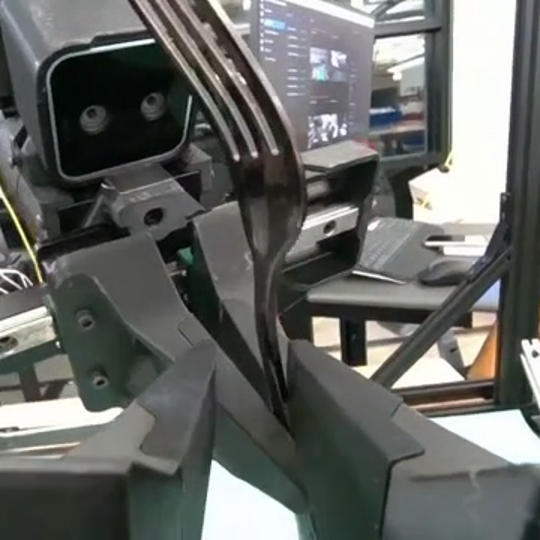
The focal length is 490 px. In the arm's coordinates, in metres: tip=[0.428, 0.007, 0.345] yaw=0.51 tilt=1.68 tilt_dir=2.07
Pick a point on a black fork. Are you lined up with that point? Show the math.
Black fork: at (263, 225)
Going straight down, the gripper lands at: (254, 423)
Offset right in the picture ≈ 0.006 m
Offset up in the picture ≈ -0.002 m
Picture right, in the arm's axes = (cos(yaw), sin(yaw)) = (cos(0.51), sin(0.51)) = (0.873, 0.488)
Picture up, in the arm's axes = (-sin(yaw), cos(yaw)) = (-0.488, 0.873)
Move = offset right · picture right + offset up · picture up = 0.006 · (0.873, 0.488) + (-0.002) · (-0.488, 0.873) = (0.006, 0.001) m
New position = tip + move = (0.428, 0.007) + (0.006, 0.001) = (0.434, 0.008) m
Distance to move = √(0.006² + 0.001²) = 0.006 m
Lined up (within 0.02 m)? 0.006 < 0.02, so yes
